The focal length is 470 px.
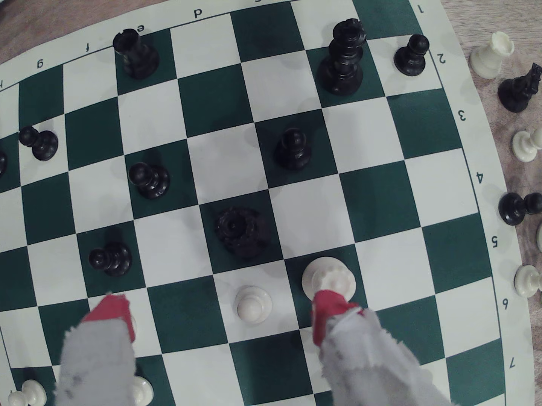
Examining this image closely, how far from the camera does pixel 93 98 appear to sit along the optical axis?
25.5cm

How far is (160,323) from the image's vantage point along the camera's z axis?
9.28 inches

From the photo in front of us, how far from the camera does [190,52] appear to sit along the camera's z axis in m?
0.256

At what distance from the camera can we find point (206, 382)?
9.07 inches

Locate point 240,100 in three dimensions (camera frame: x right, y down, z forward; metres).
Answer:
(-0.017, -0.056, 0.250)

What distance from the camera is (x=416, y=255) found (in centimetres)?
23.5

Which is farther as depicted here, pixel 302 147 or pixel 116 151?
pixel 116 151

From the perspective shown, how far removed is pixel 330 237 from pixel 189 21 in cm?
15.2

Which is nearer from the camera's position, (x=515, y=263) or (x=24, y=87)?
(x=515, y=263)

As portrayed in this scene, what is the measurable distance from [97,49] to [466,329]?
276 mm

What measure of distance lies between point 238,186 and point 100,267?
0.084m

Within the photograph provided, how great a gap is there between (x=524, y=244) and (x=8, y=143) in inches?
12.81

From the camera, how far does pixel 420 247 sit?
9.26 inches

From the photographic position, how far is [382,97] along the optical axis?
0.812 ft

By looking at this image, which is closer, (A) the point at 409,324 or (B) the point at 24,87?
(A) the point at 409,324

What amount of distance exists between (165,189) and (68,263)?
0.240 ft

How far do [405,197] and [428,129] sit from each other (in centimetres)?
4.2

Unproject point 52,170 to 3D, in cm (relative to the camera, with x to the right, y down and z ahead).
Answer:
(-13.1, -2.0, 25.0)

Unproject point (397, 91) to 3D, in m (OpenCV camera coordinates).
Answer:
(0.071, -0.064, 0.248)

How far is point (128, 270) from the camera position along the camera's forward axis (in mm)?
239

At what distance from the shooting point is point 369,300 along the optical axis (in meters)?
0.233
